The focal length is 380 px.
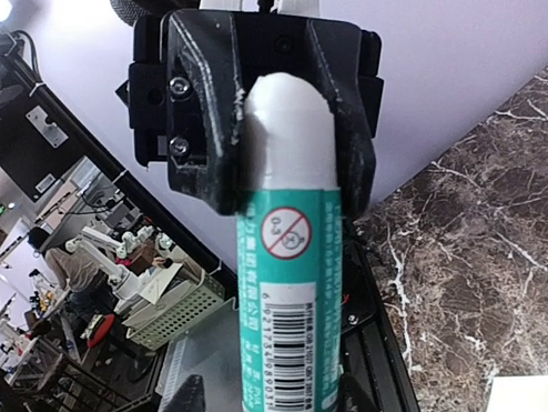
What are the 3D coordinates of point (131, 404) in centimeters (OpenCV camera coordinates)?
(-30.4, 42.8, 70.3)

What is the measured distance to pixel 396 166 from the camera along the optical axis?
2.294ft

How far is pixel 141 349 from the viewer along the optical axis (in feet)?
9.741

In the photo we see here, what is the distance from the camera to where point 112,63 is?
2.059 ft

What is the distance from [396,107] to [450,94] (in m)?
0.113

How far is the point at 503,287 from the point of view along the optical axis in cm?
37.1

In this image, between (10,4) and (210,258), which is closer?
(10,4)

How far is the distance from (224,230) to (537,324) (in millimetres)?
600

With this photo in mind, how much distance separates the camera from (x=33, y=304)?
10.322 ft

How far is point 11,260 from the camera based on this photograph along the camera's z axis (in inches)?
124.31

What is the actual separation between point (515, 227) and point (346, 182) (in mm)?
442

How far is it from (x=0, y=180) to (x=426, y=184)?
18.723 ft

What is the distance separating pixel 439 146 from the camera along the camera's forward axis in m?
0.684

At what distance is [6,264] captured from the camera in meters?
3.082

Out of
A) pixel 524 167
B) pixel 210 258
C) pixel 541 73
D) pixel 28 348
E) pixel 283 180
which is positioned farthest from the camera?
pixel 28 348

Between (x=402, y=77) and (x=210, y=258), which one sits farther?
(x=210, y=258)

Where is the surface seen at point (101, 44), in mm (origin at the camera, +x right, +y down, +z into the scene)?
(-319, -297, 612)

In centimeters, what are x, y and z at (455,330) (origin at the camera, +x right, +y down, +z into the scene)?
(20.4, 14.0, 38.0)

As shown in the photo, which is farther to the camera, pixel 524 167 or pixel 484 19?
pixel 484 19

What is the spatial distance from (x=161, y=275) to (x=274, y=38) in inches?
32.05

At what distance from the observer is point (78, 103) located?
0.657 m

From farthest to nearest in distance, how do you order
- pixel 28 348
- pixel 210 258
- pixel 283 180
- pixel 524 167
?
pixel 28 348 > pixel 210 258 > pixel 524 167 > pixel 283 180

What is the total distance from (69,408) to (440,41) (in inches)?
125.85
